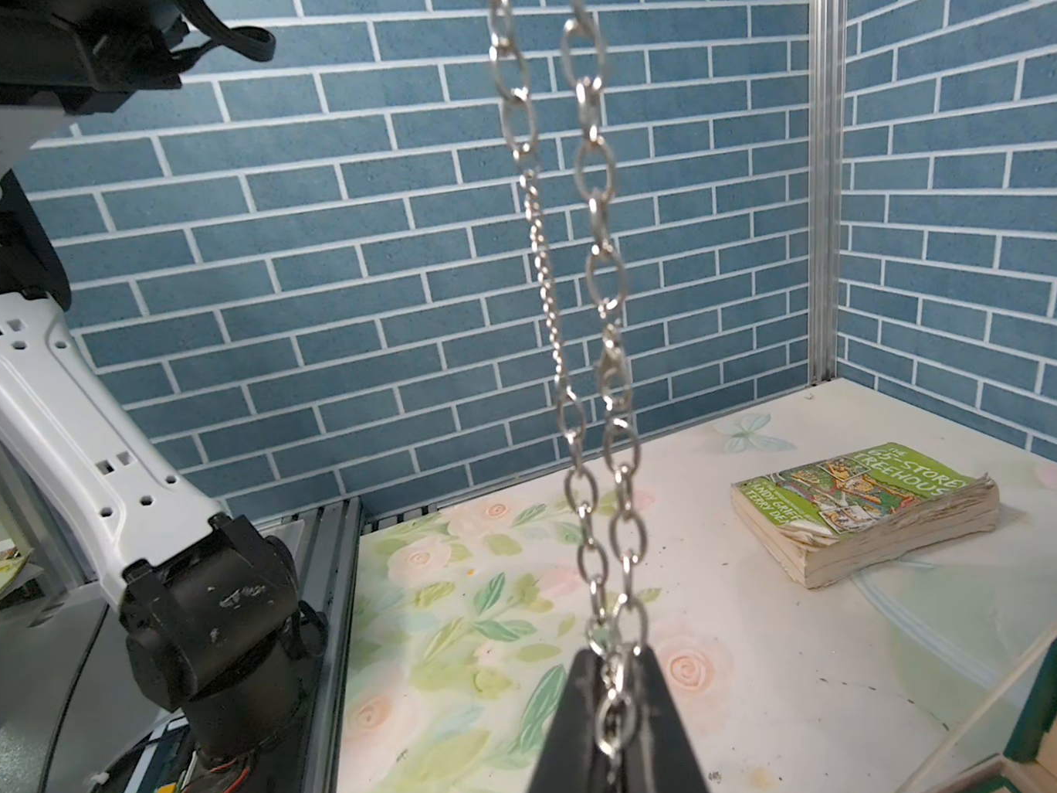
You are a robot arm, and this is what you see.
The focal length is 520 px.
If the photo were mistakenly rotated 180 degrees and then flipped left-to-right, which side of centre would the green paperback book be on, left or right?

right

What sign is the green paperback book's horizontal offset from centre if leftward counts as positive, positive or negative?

negative

